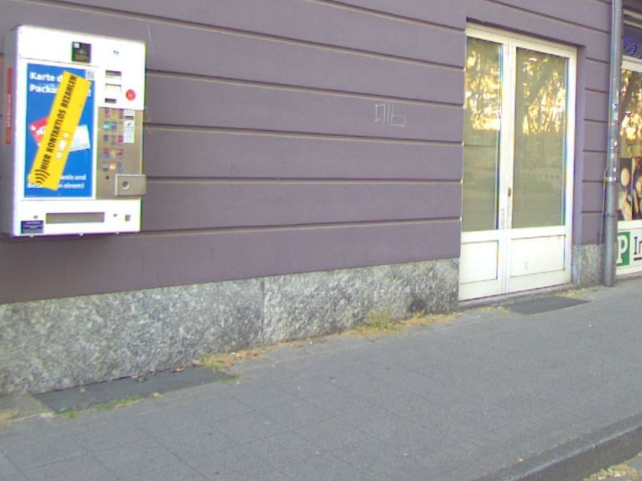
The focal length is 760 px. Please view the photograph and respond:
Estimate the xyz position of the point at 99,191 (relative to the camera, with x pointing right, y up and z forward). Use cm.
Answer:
(-116, 26, 411)

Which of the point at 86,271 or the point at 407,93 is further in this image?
the point at 407,93

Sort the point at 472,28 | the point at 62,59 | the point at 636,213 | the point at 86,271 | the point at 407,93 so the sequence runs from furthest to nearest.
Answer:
the point at 636,213 > the point at 472,28 > the point at 407,93 > the point at 86,271 > the point at 62,59

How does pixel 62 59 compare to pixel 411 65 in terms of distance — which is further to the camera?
pixel 411 65

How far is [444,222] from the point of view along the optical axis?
20.8ft

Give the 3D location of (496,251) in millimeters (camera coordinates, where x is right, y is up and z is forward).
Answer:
(1645, -104, 7028)

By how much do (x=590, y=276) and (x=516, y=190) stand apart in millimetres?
1418

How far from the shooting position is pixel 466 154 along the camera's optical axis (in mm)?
6675

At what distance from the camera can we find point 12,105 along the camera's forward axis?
4005 mm

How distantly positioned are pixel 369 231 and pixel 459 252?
3.55ft

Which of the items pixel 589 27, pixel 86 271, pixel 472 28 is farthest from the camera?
pixel 589 27

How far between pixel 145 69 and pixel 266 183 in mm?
1226

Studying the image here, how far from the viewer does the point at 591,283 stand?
783 centimetres

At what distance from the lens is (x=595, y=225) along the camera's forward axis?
7.89 metres

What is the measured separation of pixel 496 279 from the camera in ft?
23.1

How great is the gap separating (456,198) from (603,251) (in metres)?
2.51

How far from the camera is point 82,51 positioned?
4.05 m

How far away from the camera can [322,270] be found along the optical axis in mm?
5551

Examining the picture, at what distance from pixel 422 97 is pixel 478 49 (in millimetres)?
1012

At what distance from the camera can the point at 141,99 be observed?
425 cm

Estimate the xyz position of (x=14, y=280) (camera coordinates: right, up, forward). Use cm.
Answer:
(-161, -19, 417)

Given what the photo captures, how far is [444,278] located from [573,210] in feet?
7.30
